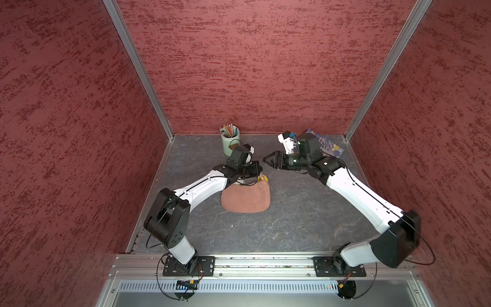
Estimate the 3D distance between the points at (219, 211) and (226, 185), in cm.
32.4
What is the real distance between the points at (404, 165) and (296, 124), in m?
0.600
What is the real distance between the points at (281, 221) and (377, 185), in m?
0.560
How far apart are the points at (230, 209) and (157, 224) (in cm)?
45.6
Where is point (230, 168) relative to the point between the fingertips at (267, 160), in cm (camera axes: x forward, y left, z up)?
-8.3, 14.2, -2.5
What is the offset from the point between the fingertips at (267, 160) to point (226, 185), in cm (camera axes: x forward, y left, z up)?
-12.1, 15.1, -8.2
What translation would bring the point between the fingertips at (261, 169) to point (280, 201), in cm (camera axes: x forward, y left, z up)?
6.7, -10.1, -17.2
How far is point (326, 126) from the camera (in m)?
1.219
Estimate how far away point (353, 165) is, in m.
1.101
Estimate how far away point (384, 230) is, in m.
0.438
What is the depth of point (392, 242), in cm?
41.6
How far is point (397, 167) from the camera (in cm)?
85.6
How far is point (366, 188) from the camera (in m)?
0.491
